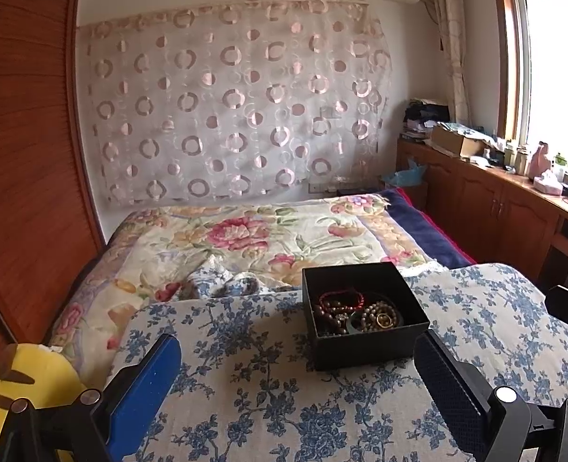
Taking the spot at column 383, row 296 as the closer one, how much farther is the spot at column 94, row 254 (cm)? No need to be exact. about 75 cm
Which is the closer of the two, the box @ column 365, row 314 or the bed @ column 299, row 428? the bed
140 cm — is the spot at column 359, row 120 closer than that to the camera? no
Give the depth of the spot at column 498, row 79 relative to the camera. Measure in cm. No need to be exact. about 142 cm
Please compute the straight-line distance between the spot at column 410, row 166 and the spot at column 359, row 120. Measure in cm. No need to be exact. about 53 cm
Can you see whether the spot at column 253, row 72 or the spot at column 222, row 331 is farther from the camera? the spot at column 253, row 72
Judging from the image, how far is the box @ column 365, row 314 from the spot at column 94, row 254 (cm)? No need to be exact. about 125 cm
